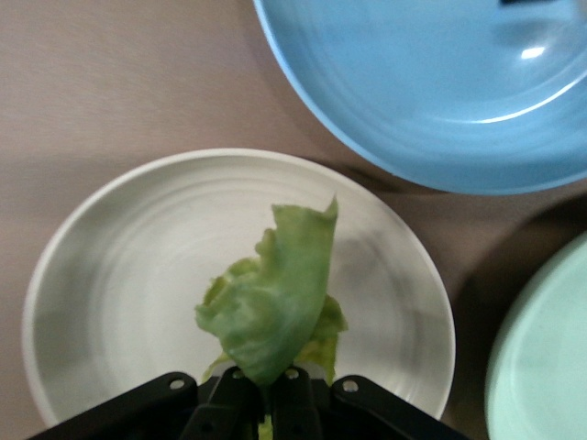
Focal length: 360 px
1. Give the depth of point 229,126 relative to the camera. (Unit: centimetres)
16.4
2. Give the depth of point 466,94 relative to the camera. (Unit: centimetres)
15.3
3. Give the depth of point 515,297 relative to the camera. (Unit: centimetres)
18.2
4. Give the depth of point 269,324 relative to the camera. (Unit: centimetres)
11.1
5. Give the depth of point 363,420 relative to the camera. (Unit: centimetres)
9.9
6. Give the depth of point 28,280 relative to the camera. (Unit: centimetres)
18.3
